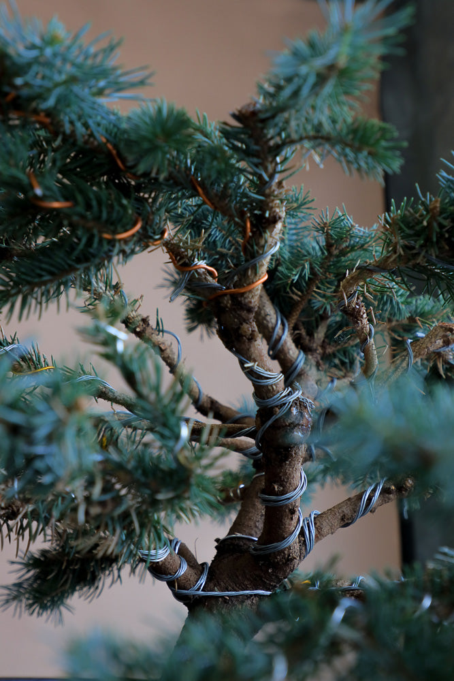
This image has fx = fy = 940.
Operator: In the real world, how wide is the wire wrapped branch at pixel (351, 512)?
Robot: about 1.4 centimeters
Operator: Out of the wire loop at pixel (364, 501) and the orange wire at pixel (239, 290), which is closer in?
Robot: the orange wire
Operator: I'd like the real length of the wire loop at pixel (364, 501), please.
Robot: about 3.9 centimeters
